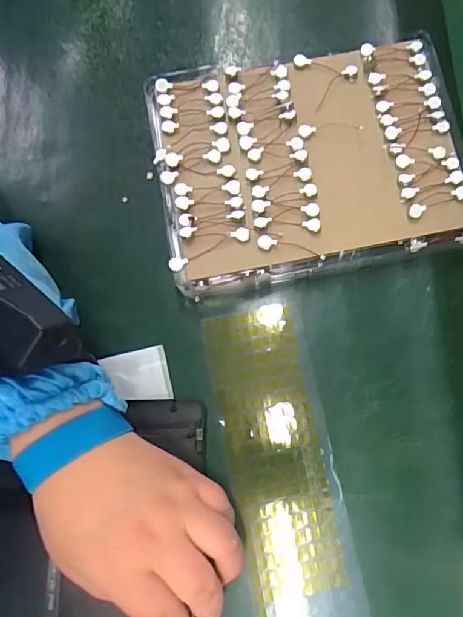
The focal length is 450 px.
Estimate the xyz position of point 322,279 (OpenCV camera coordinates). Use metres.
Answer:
(0.068, -0.018, 0.320)

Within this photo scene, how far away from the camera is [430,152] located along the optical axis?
310mm

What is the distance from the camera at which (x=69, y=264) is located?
13.78 inches

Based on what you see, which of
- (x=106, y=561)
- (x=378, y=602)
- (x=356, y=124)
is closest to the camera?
(x=106, y=561)

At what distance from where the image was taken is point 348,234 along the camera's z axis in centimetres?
30.1

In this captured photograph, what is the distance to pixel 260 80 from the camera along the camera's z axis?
348 mm

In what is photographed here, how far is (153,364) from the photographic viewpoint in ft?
1.026

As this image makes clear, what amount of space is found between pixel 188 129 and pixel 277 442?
230mm

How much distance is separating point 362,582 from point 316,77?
35.1 centimetres

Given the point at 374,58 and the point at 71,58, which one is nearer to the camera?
the point at 374,58

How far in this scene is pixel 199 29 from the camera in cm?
41.0

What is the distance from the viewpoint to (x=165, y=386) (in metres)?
0.308

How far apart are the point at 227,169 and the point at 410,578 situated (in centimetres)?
29.8

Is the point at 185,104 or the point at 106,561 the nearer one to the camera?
the point at 106,561

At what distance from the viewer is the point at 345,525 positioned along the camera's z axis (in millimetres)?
266

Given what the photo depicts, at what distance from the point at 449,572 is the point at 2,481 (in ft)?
0.966

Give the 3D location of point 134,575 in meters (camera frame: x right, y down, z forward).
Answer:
(-0.048, 0.136, 0.217)

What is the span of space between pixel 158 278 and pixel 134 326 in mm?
39

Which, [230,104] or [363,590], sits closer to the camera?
[363,590]

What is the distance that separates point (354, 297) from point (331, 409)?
8.1cm

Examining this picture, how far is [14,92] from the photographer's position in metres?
0.407

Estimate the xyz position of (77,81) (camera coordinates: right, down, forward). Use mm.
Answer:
(-116, -173, 396)

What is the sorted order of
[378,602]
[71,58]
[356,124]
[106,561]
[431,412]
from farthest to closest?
[71,58] → [356,124] → [431,412] → [378,602] → [106,561]
